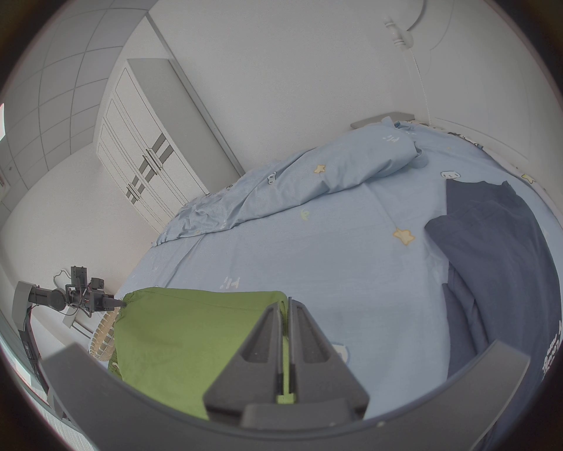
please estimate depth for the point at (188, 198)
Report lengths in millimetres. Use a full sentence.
The range from the camera to the point at (188, 198) is 1307 mm.
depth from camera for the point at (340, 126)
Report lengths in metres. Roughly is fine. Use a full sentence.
The point at (340, 126) lies at roughly 1.06 m from the camera.
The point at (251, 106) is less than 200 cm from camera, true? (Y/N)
Y
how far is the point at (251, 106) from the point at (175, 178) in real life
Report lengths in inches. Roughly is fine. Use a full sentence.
The estimated distance from the point at (251, 106) to the point at (175, 178) is 37 in.
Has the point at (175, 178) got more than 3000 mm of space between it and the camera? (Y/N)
N
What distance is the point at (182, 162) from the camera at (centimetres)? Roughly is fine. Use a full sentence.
Relative to the camera, the point at (182, 162) sits at a depth of 105 cm.
